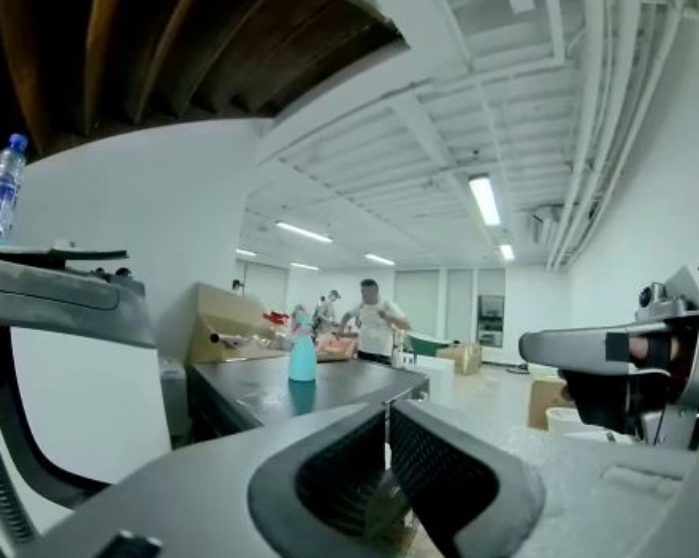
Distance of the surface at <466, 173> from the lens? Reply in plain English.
The picture puts the surface at <466, 173> at a depth of 7.5 feet.
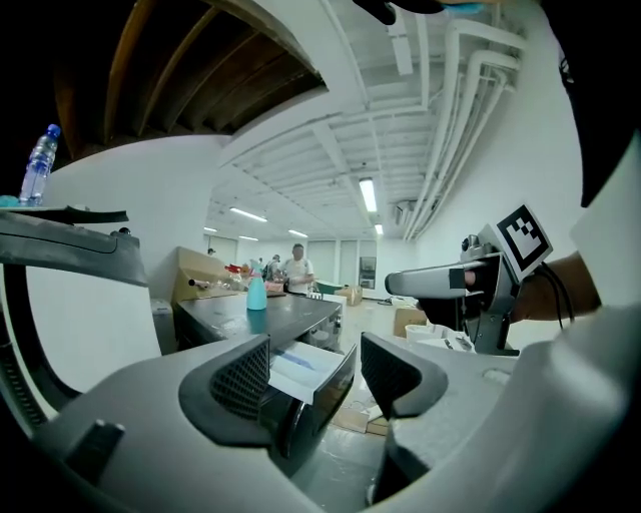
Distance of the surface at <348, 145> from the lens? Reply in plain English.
The picture puts the surface at <348, 145> at a depth of 5.7 feet.
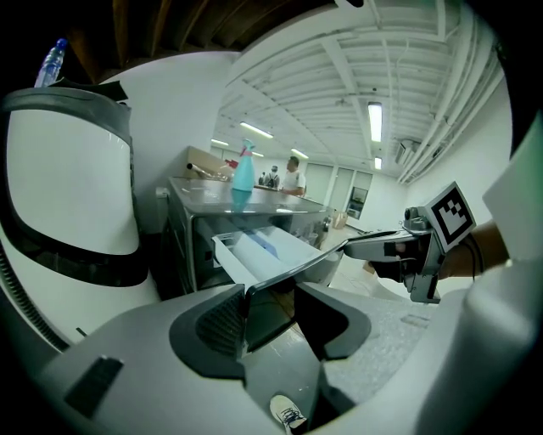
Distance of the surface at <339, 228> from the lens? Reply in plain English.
The picture puts the surface at <339, 228> at a depth of 15.1 feet.
